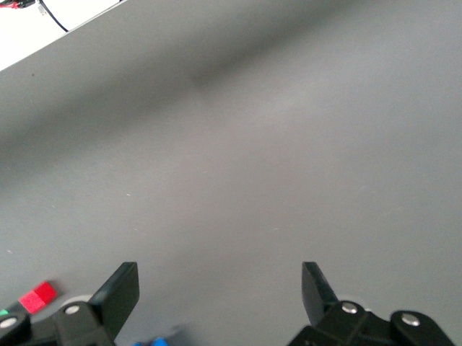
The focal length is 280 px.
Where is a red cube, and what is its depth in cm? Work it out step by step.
Pixel: (36, 297)
Endpoints: (32, 289), (44, 306)
Span in pixels = sqrt((44 - 32)^2 + (306 - 289)^2) = 21 px
True span: about 4.1 cm
Depth = focal length * true span / span in pixels = 280 * 4.1 / 21 = 54.7 cm
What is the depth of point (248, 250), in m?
0.562
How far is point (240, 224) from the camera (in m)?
0.555
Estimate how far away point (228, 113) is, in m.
0.527
